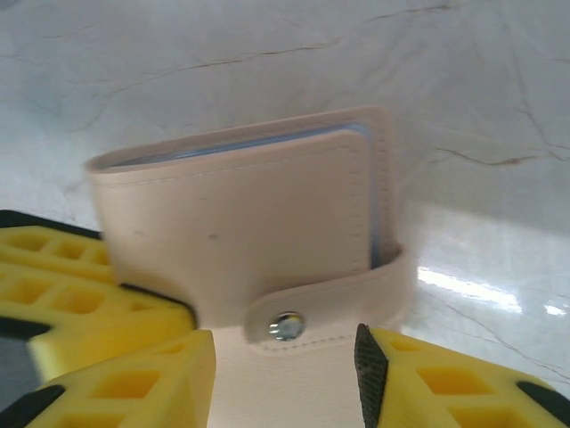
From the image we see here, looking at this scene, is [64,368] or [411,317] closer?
[64,368]

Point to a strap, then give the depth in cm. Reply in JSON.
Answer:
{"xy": [356, 290], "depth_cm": 9.7}

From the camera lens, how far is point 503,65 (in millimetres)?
107

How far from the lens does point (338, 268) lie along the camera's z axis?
0.094 m

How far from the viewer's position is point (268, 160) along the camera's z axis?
81mm

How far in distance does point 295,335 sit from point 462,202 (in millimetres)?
76

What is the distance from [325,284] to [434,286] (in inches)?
2.58

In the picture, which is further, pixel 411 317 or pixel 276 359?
pixel 411 317

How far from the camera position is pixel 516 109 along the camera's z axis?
0.358 ft

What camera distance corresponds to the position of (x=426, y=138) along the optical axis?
0.123 metres

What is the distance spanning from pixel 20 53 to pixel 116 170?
18.9 centimetres

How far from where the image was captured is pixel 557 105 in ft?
0.343

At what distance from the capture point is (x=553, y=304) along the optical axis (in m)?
0.121

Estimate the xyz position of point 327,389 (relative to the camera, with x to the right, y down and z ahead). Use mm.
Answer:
(15, 57, 114)

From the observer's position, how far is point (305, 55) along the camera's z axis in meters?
0.133

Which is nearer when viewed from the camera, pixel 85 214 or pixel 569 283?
pixel 569 283

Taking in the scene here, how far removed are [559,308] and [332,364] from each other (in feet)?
0.272

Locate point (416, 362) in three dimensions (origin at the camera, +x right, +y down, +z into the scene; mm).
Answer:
(27, 30, 70)
